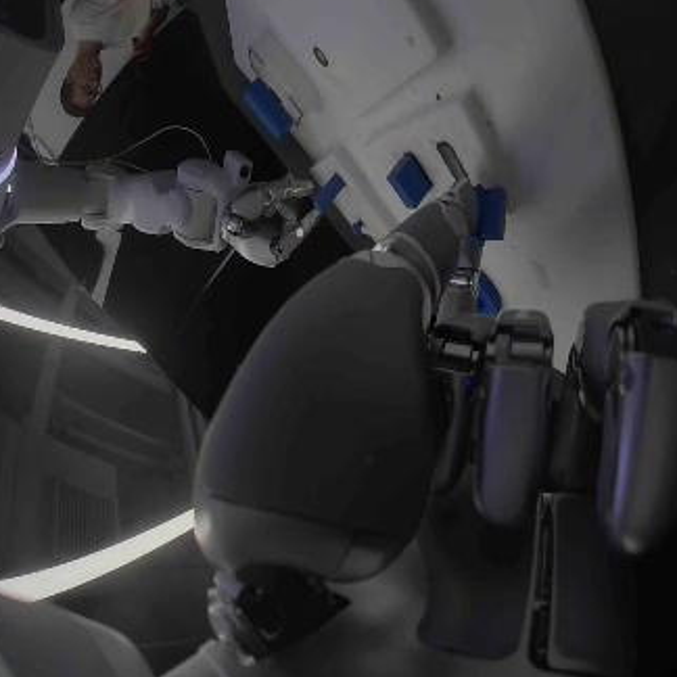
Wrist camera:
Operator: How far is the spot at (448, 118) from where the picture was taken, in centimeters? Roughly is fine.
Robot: 10 centimeters
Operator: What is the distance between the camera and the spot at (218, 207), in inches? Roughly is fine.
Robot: 15 inches
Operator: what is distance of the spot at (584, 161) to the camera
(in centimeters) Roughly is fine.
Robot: 6 centimeters
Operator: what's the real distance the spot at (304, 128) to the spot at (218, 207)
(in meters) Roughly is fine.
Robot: 0.16 meters
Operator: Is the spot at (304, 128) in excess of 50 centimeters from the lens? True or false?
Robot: false
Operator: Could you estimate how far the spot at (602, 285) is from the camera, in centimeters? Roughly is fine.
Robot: 9 centimeters
